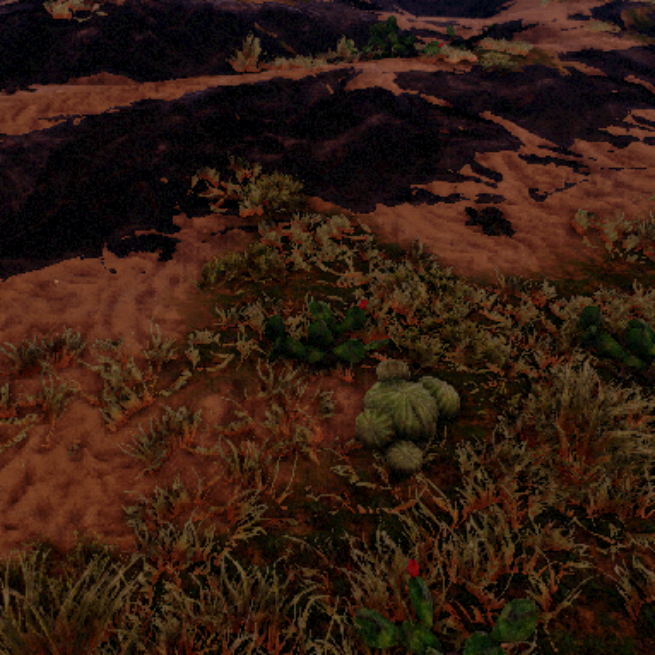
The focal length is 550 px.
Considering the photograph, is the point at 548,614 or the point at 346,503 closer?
the point at 548,614

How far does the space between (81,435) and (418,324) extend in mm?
2124

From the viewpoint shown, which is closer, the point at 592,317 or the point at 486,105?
the point at 592,317

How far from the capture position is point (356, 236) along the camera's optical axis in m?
4.69

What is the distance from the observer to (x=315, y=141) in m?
5.66

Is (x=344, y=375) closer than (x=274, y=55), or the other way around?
(x=344, y=375)

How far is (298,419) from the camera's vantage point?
3.02 meters

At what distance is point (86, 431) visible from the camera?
290 cm

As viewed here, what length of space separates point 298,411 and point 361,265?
1694 millimetres

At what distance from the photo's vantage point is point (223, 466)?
2715 millimetres

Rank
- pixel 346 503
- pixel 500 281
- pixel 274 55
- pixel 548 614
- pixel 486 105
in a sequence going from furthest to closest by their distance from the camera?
pixel 274 55
pixel 486 105
pixel 500 281
pixel 346 503
pixel 548 614

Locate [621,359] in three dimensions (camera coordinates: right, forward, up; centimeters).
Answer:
(153, 326, -14)

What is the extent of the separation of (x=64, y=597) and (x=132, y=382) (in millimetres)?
1499

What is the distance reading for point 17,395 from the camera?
124 inches

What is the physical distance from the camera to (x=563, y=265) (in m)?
4.67

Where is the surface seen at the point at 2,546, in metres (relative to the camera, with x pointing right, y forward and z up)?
(-1.39, 2.29, -0.92)

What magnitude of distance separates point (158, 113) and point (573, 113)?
5239mm

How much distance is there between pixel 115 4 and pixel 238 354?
6.48 metres

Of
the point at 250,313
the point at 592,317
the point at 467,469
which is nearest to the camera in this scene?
the point at 467,469

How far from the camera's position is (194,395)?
3.14 metres

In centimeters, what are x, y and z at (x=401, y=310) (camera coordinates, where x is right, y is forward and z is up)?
(48, 392, 14)

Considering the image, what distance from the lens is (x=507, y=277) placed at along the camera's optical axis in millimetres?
4405

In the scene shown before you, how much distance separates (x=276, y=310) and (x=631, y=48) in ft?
27.1
